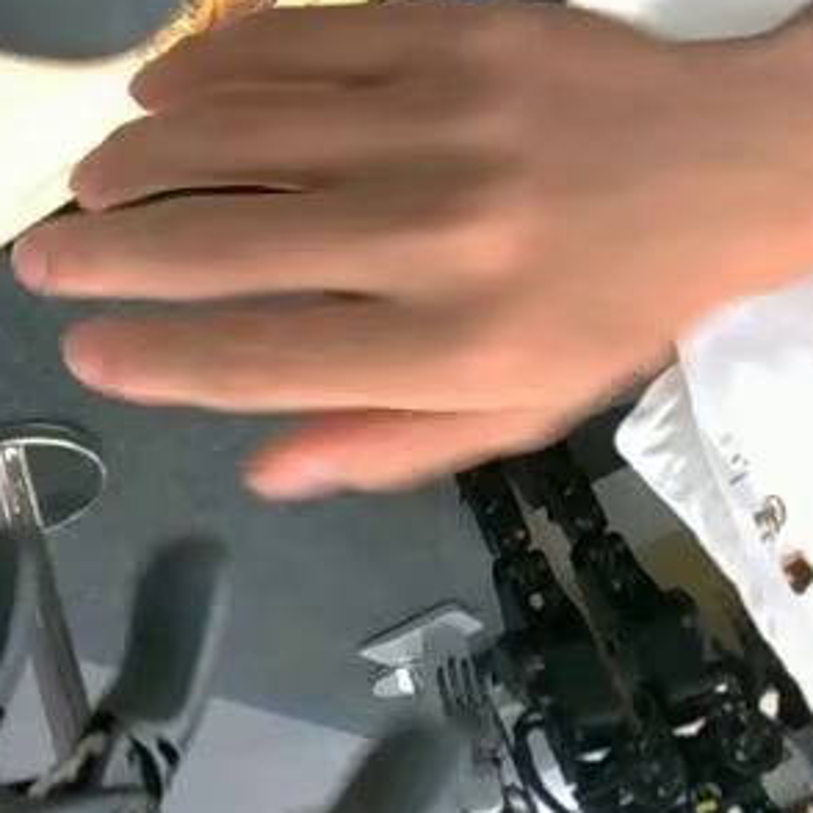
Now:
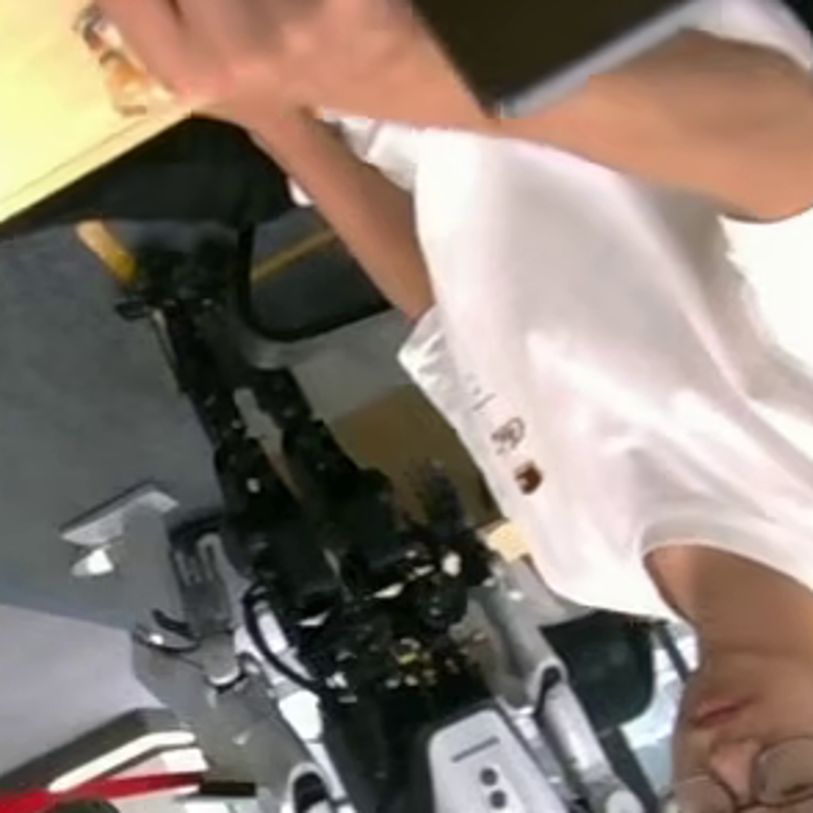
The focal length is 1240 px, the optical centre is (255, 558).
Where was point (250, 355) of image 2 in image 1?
[540, 463]
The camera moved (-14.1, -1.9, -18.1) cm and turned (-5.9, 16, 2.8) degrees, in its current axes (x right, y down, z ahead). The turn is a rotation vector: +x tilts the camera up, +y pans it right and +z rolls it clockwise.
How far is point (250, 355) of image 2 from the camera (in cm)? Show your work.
In image 1: (540, 463)
Lens distortion: small
Corrected for the turn = (540, 463) rotated by (5.9, -16, -2.8) degrees = (182, 331)
Disparity in x = 182 - 250 = -68 px
Pixels from centre = 182 - 255 = -73 px
Depth = (focal length * move right - pixels from centre * move ahead) / disparity = (1240 * (-14.1) - (-73) * (-18.1)) / (-68) = (-17484 - 1321.3) / (-68) = -18805.3 / (-68) = 276.5 cm
